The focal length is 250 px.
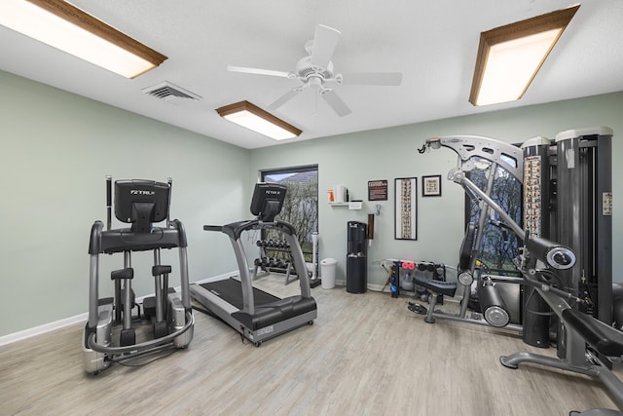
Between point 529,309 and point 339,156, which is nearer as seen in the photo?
point 529,309

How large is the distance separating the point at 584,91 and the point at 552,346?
9.15ft

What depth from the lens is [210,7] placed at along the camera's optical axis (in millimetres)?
1709

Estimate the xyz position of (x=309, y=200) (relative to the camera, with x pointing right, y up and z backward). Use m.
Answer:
(-0.05, 0.16, -5.16)

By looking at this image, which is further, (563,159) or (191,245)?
(191,245)

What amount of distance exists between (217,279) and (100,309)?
2449 millimetres

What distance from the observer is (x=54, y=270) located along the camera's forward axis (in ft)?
9.32

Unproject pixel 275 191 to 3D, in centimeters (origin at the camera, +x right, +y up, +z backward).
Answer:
(-39, 18, -279)

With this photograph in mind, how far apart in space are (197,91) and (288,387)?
309 centimetres

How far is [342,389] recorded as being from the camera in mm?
1874

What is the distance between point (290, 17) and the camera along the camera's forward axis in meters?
1.77

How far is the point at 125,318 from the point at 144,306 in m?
0.74

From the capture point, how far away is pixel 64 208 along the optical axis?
9.60ft

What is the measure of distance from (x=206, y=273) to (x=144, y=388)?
2.85 m

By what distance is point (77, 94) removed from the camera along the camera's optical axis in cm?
300

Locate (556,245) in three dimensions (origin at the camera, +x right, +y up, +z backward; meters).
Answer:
(1.54, -0.23, -1.59)

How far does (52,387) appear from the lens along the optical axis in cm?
188

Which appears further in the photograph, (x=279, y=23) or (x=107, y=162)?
(x=107, y=162)

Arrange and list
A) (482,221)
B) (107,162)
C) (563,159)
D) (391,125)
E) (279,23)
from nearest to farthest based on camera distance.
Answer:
1. (279,23)
2. (563,159)
3. (482,221)
4. (107,162)
5. (391,125)

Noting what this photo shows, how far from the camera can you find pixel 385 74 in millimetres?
1800

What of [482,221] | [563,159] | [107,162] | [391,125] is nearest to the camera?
[563,159]

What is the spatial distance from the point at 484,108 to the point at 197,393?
4422 mm

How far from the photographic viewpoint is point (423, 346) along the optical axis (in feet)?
8.04
